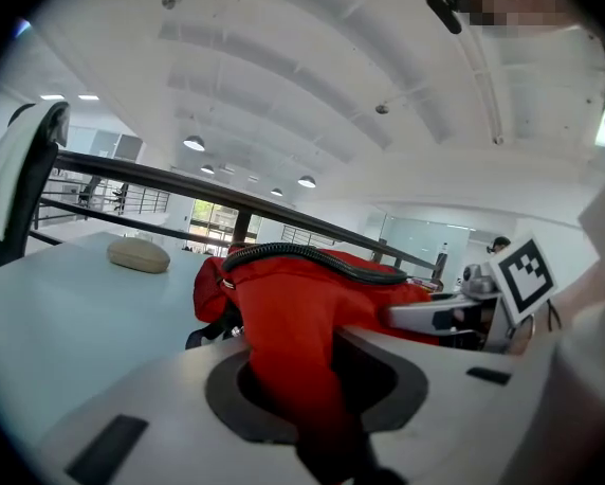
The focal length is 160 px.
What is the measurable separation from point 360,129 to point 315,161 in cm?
226.3

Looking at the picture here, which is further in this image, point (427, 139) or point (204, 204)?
point (204, 204)

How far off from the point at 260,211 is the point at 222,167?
21.533 feet

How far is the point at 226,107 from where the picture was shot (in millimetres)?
3313

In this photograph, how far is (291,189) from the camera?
7267 millimetres

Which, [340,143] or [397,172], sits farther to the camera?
[340,143]

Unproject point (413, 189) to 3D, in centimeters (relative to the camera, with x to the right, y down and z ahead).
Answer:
(238.4, -118.2, 292.1)

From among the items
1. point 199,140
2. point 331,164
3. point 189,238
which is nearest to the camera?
point 189,238

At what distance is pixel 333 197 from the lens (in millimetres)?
5206

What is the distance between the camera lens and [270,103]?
3.187 metres

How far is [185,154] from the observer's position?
16.681 feet

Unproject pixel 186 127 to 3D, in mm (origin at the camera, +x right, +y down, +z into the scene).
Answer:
(-3903, -3796, 4041)

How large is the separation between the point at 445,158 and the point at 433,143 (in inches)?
19.13

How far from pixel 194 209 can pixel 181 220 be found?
803 mm

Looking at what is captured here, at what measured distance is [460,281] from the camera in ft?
10.576

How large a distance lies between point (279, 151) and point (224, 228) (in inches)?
185.49

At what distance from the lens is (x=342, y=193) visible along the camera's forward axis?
4.872 metres

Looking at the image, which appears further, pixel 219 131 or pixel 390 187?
pixel 219 131

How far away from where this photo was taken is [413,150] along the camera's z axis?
2.916 metres

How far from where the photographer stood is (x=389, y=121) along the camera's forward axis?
2596 millimetres

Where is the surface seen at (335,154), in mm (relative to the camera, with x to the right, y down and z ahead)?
(1010, -2779, 4559)

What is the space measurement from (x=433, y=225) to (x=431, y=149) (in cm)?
238.3

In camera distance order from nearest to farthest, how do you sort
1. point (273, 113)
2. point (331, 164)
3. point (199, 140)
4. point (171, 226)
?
point (199, 140) < point (273, 113) < point (331, 164) < point (171, 226)
